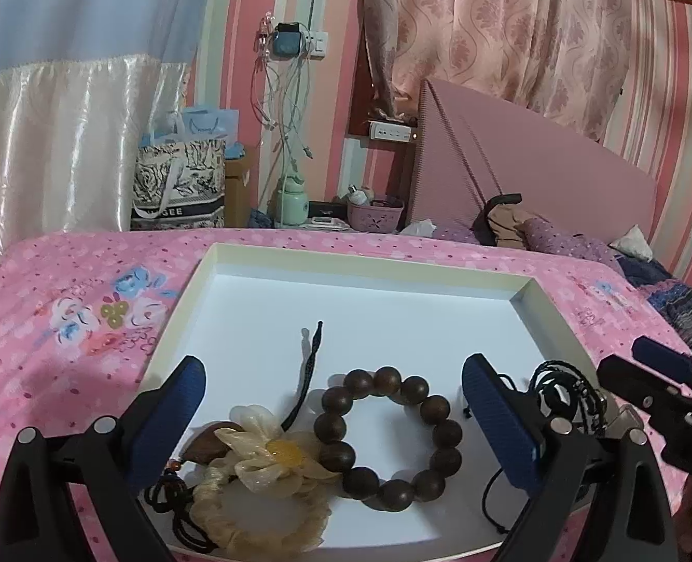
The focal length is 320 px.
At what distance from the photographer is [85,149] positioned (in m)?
0.356

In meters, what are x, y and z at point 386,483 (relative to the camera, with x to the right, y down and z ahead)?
(0.022, 0.103, 0.139)

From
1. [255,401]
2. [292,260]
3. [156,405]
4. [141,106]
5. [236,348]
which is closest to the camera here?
[156,405]

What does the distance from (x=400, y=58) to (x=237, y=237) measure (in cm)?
93.8

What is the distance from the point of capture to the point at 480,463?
0.539 ft

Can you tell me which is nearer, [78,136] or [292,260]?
[292,260]

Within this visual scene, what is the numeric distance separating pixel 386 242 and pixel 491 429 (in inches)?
11.61

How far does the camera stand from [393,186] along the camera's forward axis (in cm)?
114.0

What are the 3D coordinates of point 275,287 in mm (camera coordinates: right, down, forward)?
(-61, 6, 274)

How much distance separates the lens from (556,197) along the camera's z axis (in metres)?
1.155

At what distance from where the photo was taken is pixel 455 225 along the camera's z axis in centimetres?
111.1

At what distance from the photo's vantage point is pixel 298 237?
1.145 feet

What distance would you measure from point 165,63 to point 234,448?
106.4 cm

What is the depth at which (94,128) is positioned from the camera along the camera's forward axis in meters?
0.352

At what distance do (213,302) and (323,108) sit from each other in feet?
2.990

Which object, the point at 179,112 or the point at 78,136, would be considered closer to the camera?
the point at 78,136

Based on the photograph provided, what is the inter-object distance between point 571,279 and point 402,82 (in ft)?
2.933

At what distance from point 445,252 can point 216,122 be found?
2.733 feet

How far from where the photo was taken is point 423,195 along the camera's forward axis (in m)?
1.037

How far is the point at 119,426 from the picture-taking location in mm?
60

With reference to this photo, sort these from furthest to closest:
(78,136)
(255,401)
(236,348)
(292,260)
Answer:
(78,136), (292,260), (236,348), (255,401)

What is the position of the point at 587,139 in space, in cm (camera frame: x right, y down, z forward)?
(117.8, -66.7, 110.4)

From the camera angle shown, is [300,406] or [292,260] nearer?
[300,406]
